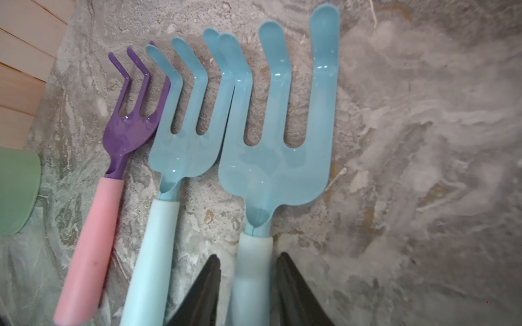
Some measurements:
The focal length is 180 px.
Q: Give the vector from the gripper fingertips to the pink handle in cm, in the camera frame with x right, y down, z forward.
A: (-12.6, 4.6, 3.8)
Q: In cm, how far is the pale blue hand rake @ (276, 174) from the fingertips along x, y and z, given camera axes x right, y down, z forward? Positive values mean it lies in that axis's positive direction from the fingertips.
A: (1.4, -4.3, 0.7)
